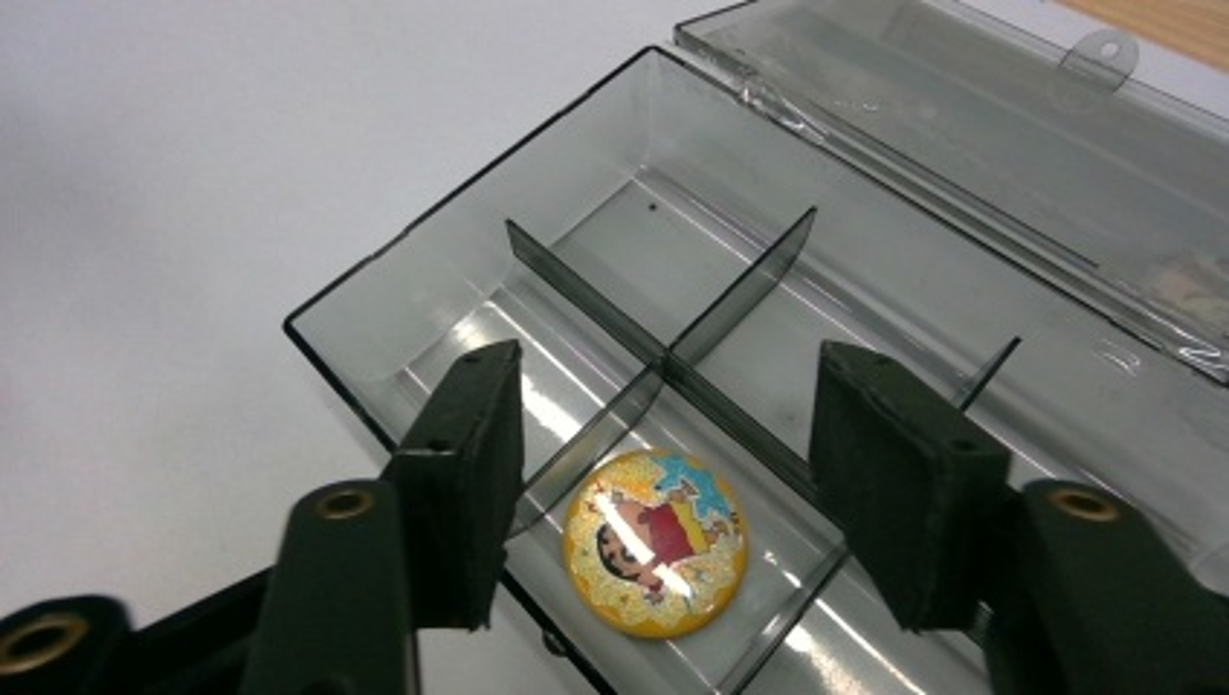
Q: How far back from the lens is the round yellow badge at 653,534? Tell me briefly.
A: From the lens, the round yellow badge at 653,534 is about 14.8 cm away.
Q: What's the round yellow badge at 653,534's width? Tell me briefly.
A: The round yellow badge at 653,534 measures 4.3 cm across.
